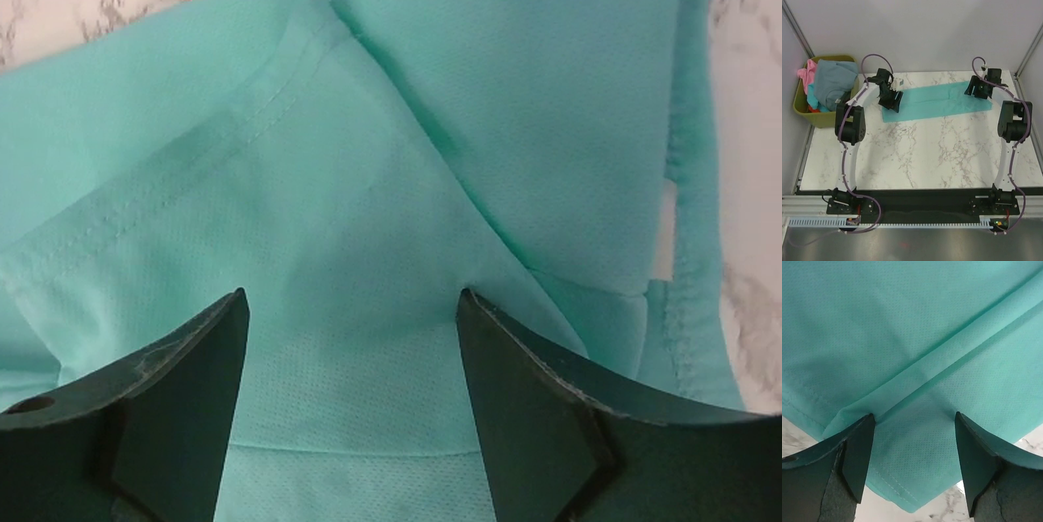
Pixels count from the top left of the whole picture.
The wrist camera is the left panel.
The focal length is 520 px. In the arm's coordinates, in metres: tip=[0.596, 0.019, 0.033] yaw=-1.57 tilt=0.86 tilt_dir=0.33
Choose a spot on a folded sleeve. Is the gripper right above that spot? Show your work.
Folded sleeve: pixel (269, 194)
Going straight down, the gripper lands at: (361, 301)
Offset right in the image ≈ -0.033 m
Offset up in the image ≈ 0.032 m
Image right, in the arm's axes = (cos(yaw), sin(yaw)) = (cos(-1.57), sin(-1.57)) = (0.001, -1.000)
Image up, in the arm's axes = (-sin(yaw), cos(yaw)) = (1.000, 0.001)
Move = offset right · image right + offset up · image up = -0.033 · (0.001, -1.000) + 0.032 · (1.000, 0.001) = (0.032, 0.033) m
New position = tip + move = (0.596, 0.019) + (0.032, 0.033) = (0.628, 0.052) m
Length of the move = √(0.032² + 0.033²) = 0.046 m
Lined up (within 0.02 m)? 0.046 ≥ 0.02, so no
